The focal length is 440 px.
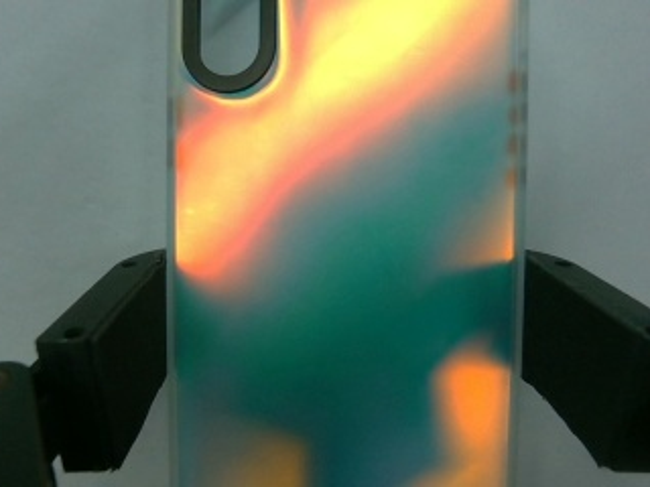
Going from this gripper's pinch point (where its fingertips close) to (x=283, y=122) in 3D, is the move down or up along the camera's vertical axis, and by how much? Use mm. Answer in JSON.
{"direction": "up", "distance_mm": 29}

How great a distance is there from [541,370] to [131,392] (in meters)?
0.072

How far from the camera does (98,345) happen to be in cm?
6.1

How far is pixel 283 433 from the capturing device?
0.080 meters

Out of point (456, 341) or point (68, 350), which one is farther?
point (456, 341)

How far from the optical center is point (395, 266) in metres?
0.079

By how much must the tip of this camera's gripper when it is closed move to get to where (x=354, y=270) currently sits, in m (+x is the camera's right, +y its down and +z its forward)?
(0.001, -0.003, -0.035)

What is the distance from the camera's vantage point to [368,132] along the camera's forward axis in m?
0.078

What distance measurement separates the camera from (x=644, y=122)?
4.36 inches

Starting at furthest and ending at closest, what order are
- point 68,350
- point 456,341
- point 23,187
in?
point 23,187 > point 456,341 > point 68,350

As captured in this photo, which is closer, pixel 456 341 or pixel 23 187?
pixel 456 341

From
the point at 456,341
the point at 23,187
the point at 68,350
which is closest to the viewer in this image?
the point at 68,350

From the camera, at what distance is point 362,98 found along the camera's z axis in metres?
0.078

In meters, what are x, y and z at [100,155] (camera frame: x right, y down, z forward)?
(-0.055, -0.021, 0.104)

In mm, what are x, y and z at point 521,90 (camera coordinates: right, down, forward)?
(35, -27, 80)

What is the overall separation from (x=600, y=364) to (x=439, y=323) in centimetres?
2.5

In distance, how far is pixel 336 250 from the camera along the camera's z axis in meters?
0.079

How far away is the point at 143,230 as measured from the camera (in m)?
0.104

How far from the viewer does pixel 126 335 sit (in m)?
0.068

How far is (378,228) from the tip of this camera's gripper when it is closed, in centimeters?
3.7

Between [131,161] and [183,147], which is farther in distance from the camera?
[131,161]

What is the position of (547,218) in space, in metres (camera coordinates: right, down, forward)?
(0.054, -0.006, 0.109)

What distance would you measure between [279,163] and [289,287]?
0.072 feet

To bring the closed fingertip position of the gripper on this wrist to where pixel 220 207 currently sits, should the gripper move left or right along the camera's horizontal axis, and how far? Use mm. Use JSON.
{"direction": "left", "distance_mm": 22}

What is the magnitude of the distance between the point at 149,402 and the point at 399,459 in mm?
47

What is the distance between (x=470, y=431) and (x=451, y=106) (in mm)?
61

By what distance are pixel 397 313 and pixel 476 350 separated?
1.6cm
